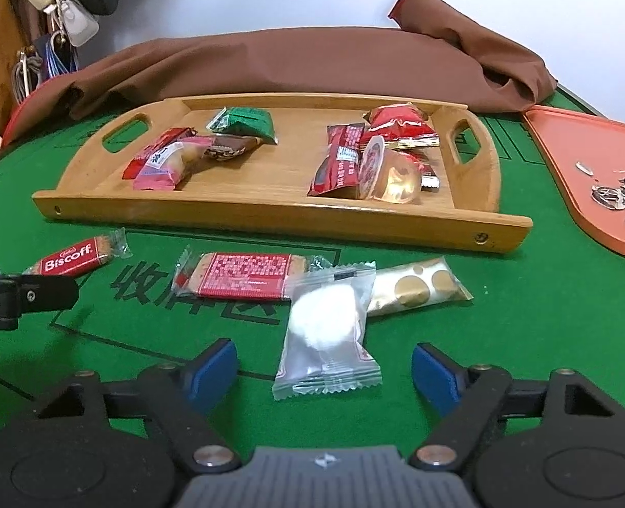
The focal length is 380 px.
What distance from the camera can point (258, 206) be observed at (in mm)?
229

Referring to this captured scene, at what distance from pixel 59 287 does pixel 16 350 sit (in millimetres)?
57

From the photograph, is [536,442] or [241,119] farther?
[241,119]

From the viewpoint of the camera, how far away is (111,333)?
0.606 feet

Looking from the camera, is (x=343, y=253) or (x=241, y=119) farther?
(x=241, y=119)

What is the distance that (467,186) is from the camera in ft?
0.83

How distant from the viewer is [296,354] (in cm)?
16.0

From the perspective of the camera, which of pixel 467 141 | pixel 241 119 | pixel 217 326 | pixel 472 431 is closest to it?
pixel 472 431

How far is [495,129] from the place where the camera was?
41.3 centimetres

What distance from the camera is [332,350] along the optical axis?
0.504ft

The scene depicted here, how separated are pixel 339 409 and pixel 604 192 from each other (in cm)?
31.5

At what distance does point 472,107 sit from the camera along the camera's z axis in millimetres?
443

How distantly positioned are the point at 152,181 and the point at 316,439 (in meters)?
0.23

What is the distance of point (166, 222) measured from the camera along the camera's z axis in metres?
0.25

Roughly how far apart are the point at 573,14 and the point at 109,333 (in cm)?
115.4

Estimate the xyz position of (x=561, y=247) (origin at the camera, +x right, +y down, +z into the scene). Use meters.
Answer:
(0.175, -0.005, 0.229)

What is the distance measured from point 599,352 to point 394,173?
0.16 m

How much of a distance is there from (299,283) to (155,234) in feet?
0.41

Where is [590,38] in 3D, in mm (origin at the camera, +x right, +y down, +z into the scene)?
(745, -584, 704)

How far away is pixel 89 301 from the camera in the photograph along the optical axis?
0.669 feet

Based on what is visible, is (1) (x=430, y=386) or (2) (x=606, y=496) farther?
(1) (x=430, y=386)

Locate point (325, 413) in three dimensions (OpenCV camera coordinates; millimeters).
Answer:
(5, 66, 149)

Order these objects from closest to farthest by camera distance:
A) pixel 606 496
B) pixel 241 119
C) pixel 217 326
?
1. pixel 606 496
2. pixel 217 326
3. pixel 241 119
